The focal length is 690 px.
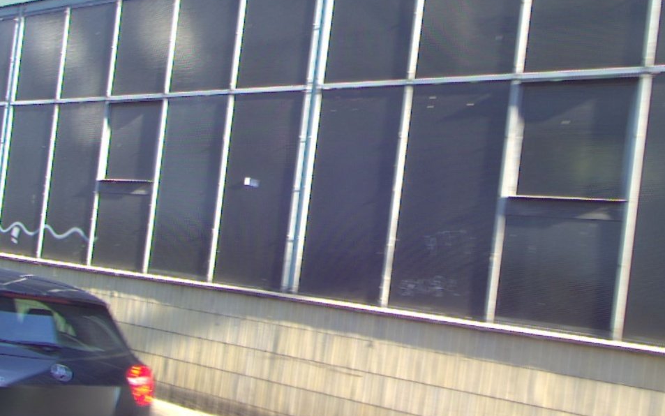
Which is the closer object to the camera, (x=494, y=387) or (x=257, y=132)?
(x=494, y=387)

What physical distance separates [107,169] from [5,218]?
2017 millimetres

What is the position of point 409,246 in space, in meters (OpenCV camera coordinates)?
(0.66, 0.32, 5.87)

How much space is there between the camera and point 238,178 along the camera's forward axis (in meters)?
7.09

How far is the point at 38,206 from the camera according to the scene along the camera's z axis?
8920 millimetres

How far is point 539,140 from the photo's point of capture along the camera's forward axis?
5.37m

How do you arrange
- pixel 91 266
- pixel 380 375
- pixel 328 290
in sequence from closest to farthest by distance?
pixel 380 375
pixel 328 290
pixel 91 266

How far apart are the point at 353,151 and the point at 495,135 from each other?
1354 millimetres

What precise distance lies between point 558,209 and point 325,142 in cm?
231

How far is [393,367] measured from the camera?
5.65 metres

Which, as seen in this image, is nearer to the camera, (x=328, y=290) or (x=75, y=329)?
(x=75, y=329)

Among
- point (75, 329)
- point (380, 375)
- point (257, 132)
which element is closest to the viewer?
point (75, 329)

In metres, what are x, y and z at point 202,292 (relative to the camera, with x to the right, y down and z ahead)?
(-1.31, 0.83, 7.00)

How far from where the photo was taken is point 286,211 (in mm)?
6681

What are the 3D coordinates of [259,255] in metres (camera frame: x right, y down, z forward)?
(-0.71, 0.46, 6.81)

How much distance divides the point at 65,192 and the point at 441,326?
529 cm

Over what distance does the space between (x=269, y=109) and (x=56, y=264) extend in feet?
11.0

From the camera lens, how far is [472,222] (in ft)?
18.4

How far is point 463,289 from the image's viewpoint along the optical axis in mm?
5553

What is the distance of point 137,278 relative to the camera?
7.55 meters

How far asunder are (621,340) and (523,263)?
0.92m

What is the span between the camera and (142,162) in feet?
26.1

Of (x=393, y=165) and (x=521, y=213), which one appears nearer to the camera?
(x=521, y=213)
